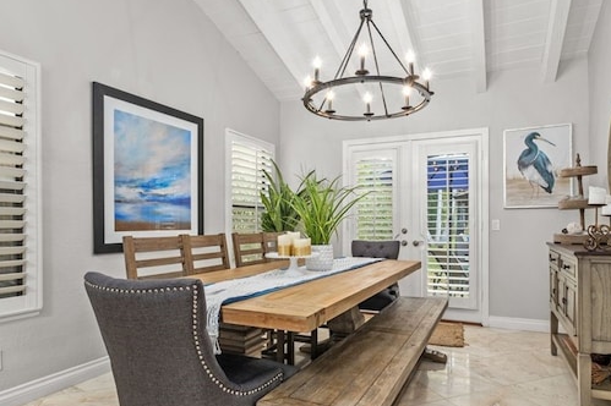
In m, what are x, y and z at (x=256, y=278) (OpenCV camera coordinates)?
(-0.27, 0.42, 2.20)

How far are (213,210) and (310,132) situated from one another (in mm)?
1748

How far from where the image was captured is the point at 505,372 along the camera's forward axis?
8.98 ft

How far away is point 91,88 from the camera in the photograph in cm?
299

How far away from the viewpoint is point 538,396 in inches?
91.7

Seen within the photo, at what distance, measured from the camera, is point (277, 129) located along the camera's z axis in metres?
5.28

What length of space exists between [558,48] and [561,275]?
221cm

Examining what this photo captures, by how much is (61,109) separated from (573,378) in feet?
12.5

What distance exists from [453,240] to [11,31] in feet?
13.4

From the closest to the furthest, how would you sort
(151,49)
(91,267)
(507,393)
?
(507,393), (91,267), (151,49)

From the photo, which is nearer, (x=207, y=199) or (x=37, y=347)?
(x=37, y=347)

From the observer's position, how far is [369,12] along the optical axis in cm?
249

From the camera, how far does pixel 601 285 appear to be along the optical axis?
201cm

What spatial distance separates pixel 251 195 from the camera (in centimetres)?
468

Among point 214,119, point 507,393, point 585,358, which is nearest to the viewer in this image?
point 585,358

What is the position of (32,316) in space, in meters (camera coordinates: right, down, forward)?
(-1.71, 0.72, 2.57)

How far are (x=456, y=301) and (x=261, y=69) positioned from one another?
11.5ft

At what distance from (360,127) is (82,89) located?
115 inches

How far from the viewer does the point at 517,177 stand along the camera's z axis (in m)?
4.00

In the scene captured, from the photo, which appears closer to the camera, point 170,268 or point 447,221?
point 170,268

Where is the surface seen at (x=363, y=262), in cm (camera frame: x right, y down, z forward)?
(44, 45, 290)

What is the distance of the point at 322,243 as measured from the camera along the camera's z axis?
2.47 metres
